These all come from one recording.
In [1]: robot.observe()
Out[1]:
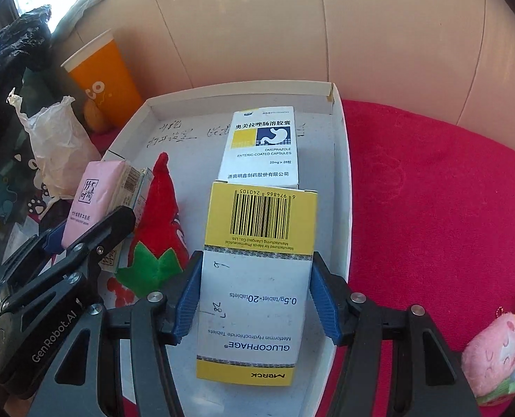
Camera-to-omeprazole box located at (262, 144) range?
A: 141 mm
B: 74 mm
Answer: A
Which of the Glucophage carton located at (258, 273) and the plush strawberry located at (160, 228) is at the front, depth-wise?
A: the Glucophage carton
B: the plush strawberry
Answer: A
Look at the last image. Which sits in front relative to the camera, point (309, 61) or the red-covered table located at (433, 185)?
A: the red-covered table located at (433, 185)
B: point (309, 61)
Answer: A
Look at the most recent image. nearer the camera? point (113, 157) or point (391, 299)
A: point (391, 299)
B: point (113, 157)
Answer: A
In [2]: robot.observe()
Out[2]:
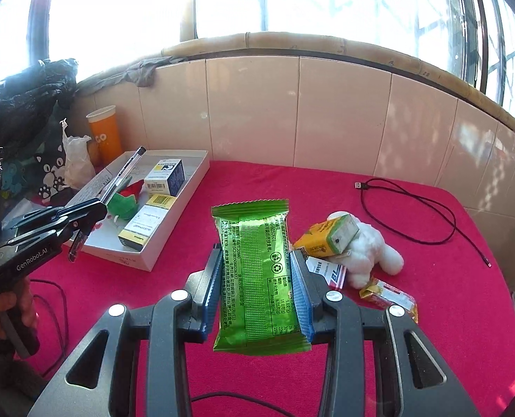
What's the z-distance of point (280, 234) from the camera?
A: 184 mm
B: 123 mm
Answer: B
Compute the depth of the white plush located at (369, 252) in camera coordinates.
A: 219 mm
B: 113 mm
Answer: A
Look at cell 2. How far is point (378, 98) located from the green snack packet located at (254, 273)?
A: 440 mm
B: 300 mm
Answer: A
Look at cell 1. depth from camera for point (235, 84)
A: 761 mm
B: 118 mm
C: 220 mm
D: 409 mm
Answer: C
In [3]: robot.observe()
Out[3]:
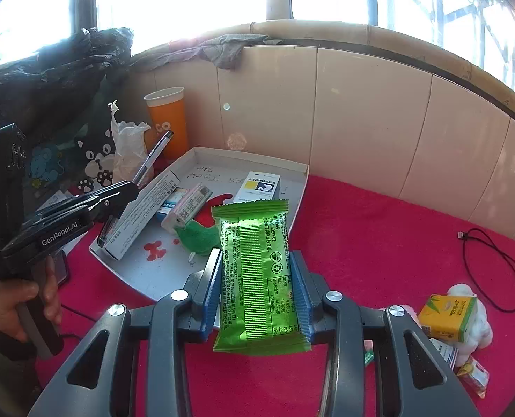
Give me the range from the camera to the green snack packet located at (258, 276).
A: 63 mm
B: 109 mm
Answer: B
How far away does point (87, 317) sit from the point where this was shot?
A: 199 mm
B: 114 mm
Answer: A
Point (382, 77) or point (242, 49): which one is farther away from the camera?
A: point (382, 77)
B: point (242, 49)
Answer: B
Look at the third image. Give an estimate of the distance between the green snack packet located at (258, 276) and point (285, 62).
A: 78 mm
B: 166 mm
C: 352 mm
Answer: C
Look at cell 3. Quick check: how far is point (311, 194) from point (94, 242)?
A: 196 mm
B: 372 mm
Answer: B
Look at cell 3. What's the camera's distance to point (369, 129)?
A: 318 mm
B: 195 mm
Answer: A
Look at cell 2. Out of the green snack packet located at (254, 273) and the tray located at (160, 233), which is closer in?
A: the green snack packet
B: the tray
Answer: A
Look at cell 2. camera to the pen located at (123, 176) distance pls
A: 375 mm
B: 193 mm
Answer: B
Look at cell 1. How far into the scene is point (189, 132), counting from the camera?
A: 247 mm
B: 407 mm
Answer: A
